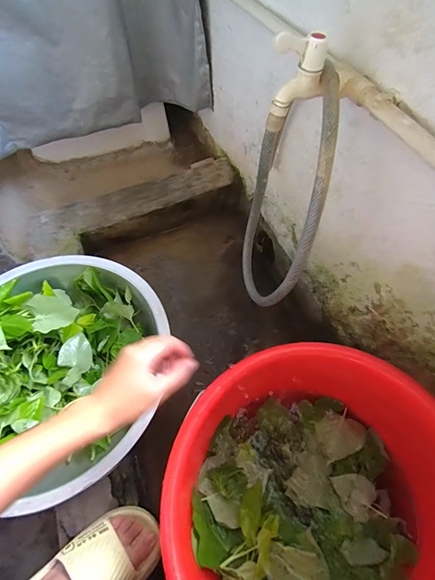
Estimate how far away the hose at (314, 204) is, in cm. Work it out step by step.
Opposite edges: (327, 58), (284, 298)
True span ~ 35.9 cm
Span in pixels = sqrt((327 - 284)**2 + (298 - 58)**2) = 244 px
Focal length ~ 320 px
Depth = focal length * true span / span in pixels = 320 * 35.9 / 244 = 47.1 cm
